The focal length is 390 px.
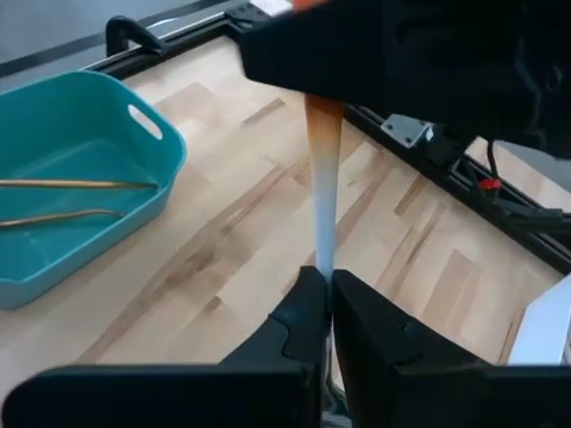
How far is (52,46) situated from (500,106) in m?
2.15

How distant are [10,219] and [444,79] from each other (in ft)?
1.25

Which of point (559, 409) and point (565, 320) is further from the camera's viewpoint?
point (565, 320)

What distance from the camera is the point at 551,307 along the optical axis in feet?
1.28

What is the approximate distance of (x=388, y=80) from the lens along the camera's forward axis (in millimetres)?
90

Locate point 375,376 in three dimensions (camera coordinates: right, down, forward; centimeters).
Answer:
(1.6, 2.8, 6.6)

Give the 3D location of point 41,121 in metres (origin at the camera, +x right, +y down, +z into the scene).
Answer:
(-0.226, -0.086, 0.360)

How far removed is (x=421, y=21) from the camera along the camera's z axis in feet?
0.28

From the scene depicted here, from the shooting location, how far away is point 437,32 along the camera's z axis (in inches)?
3.37

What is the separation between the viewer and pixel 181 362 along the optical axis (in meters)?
0.33

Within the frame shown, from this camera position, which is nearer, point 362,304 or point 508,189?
point 362,304

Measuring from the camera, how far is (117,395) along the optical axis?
0.115 ft

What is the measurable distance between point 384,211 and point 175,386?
1.515 ft

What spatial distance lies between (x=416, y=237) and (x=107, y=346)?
13.78 inches

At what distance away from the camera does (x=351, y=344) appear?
0.08 meters

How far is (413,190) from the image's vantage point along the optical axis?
1.671ft

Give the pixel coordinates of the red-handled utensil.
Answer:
(324, 203)

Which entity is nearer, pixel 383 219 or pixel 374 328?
pixel 374 328
